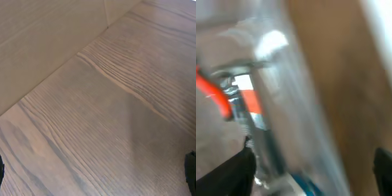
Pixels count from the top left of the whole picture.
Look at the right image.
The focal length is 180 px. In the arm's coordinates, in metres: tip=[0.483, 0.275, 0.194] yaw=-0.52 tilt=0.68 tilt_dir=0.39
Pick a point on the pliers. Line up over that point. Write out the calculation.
Pliers: at (210, 89)
Going straight down, the gripper lands at: (256, 130)
Gap right in the image ≈ -0.067 m
Gap up in the image ≈ 0.058 m
Image right, in the arm's axes = (cos(yaw), sin(yaw)) = (cos(-0.52), sin(-0.52)) = (0.868, -0.497)
Image up, in the arm's axes = (-sin(yaw), cos(yaw)) = (0.497, 0.868)
Move = gap right · image right + gap up · image up = -0.067 · (0.868, -0.497) + 0.058 · (0.497, 0.868) = (-0.029, 0.084) m
Goal = tip + move = (0.483, 0.275) + (-0.029, 0.084) = (0.454, 0.359) m
Length of the move = √((-0.029)² + 0.084²) = 0.089 m
Lined up to begin with (within 0.02 m)? 0.089 ≥ 0.02, so no
